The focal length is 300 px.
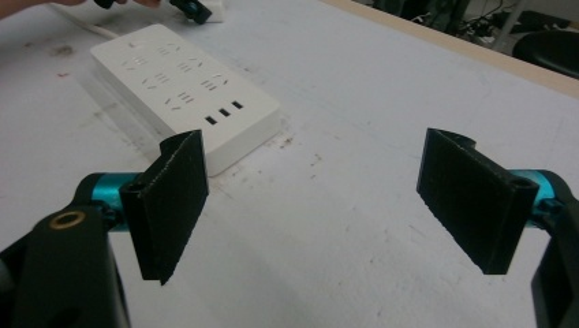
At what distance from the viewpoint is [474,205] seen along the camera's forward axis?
0.08m

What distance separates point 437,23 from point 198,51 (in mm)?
1547

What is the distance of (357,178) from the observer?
0.814 feet

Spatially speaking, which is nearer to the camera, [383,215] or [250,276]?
[250,276]

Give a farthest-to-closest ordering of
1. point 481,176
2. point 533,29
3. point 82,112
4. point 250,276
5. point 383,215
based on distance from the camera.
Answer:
point 533,29, point 82,112, point 383,215, point 250,276, point 481,176

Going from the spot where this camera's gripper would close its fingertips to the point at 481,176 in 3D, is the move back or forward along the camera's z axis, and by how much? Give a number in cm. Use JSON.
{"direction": "back", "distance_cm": 3.2}

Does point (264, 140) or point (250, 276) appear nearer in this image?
point (250, 276)

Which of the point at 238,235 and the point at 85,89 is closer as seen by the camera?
the point at 238,235

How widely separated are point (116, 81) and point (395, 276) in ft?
1.00

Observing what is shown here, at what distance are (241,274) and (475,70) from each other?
1.146ft

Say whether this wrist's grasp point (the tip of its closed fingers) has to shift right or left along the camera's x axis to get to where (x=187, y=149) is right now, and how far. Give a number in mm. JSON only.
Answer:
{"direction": "left", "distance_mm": 42}

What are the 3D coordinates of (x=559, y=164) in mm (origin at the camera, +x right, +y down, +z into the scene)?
(238, 1, 260)

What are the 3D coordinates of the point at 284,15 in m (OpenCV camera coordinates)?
(-0.006, -0.217, 0.435)

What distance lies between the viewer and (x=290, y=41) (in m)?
0.39

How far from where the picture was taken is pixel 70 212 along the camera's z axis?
2.73 inches

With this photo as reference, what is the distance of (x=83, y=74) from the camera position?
0.34 m

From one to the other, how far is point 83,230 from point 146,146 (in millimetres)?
223

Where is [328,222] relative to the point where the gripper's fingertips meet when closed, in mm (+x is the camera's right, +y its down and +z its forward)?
(21, 37, 110)

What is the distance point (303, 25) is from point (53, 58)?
0.32 metres

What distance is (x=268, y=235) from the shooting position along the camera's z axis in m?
0.21

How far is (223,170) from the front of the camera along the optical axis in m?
0.25

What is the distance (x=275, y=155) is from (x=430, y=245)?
0.14m

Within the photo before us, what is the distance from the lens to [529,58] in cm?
83.3

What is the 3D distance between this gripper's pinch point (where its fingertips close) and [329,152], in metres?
0.16

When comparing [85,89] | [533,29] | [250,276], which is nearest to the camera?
[250,276]

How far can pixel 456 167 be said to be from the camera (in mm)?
91

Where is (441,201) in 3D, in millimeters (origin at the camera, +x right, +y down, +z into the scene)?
(51, 13, 99)
